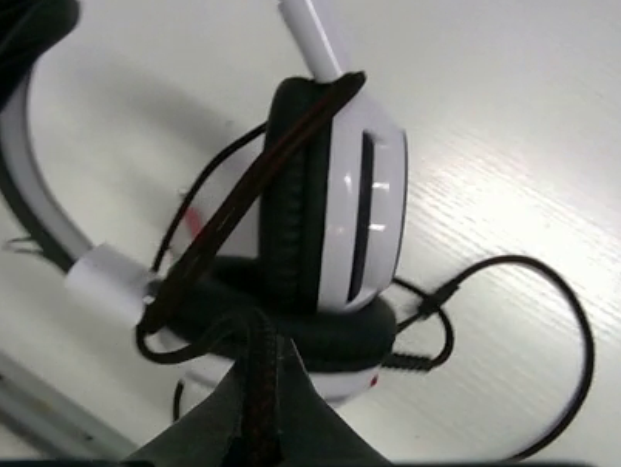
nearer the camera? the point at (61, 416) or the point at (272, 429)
The point at (272, 429).

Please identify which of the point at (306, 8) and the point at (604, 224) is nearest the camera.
The point at (306, 8).

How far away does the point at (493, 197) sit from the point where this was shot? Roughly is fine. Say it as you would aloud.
Fourteen inches.

